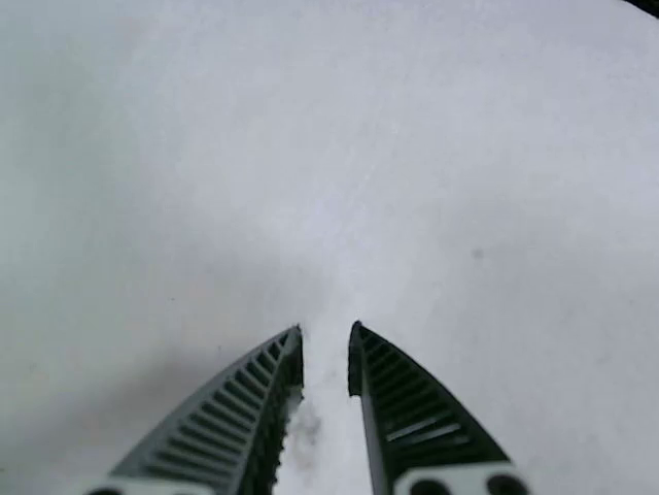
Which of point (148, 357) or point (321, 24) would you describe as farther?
point (321, 24)

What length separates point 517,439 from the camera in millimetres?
159

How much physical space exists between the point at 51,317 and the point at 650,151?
0.817 feet

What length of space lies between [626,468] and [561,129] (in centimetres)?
13.6

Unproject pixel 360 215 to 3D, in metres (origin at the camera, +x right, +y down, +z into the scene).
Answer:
(0.012, -0.012, 0.177)

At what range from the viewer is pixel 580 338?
0.573 feet

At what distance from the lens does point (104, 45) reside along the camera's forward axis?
0.184 meters

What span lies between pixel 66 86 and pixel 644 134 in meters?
0.245

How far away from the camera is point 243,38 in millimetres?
196

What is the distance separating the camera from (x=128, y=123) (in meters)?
0.175

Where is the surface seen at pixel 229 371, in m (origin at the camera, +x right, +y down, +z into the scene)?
(-0.023, 0.029, 0.108)

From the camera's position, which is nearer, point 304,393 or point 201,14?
point 304,393

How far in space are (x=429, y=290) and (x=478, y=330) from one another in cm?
2.2

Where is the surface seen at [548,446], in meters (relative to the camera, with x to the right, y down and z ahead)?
(0.075, 0.068, 0.160)

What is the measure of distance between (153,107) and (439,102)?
4.60 inches

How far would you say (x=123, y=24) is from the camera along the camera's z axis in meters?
0.189

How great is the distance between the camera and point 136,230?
16.1cm

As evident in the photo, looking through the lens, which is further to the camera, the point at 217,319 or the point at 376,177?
the point at 376,177

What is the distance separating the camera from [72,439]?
0.449ft

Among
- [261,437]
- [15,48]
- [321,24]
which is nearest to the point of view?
[261,437]

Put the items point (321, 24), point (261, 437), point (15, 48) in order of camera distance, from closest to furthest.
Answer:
1. point (261, 437)
2. point (15, 48)
3. point (321, 24)

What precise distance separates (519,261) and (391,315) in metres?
0.057

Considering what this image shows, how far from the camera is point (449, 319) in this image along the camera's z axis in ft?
0.556
